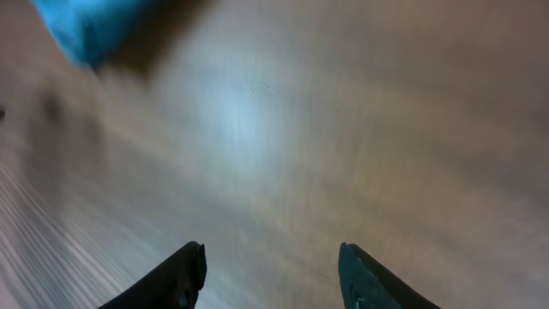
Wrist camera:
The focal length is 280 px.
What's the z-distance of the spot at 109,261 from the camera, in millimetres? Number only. 305
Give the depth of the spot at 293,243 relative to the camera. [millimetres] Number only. 240
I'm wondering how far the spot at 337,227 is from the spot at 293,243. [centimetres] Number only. 4
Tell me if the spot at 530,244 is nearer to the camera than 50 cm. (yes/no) yes
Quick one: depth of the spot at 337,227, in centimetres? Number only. 23
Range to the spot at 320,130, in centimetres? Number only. 25
